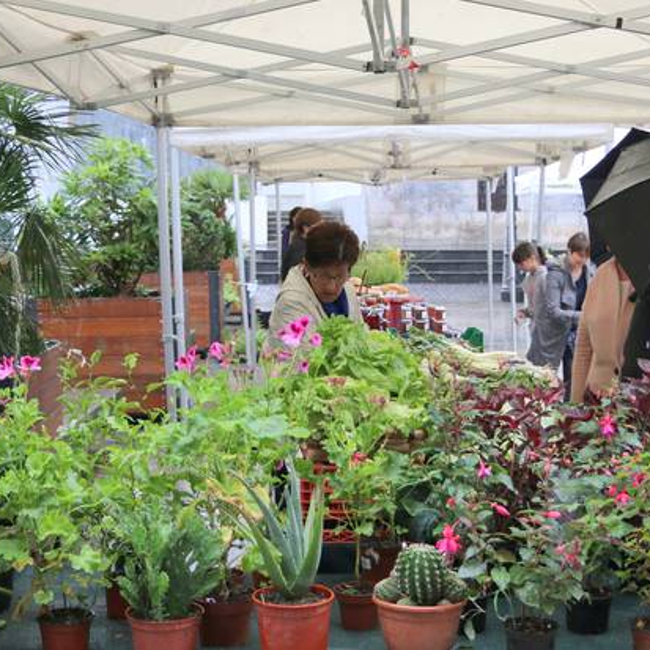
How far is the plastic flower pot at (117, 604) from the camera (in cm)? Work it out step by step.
Opposite edges: (114, 585), (117, 620)
Actual size: about 7.9 cm
Size in pixels = sqrt((117 - 114)^2 + (620 - 585)^2) = 35 px
Focal length: about 1180 px
Distance = focal length * actual size / size in pixels = 1180 * 7.9 / 35 = 266.3 cm
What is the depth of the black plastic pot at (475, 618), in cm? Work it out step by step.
Opposite edges: (478, 599), (477, 634)
Actual size: about 7.7 cm
Size in pixels = sqrt((478 - 477)^2 + (634 - 599)^2) = 35 px
Distance = focal length * actual size / size in pixels = 1180 * 7.7 / 35 = 259.6 cm
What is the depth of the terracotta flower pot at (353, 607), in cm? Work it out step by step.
Opposite edges: (356, 582), (356, 631)
Actual size: about 10.9 cm
Size in pixels = 631 - 582 = 49 px
Distance = focal length * actual size / size in pixels = 1180 * 10.9 / 49 = 262.5 cm
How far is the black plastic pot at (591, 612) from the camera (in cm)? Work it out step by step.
Opposite edges: (565, 614), (610, 614)
Actual size: about 9.7 cm
Size in pixels = 610 - 565 = 45 px
Distance = focal length * actual size / size in pixels = 1180 * 9.7 / 45 = 254.4 cm
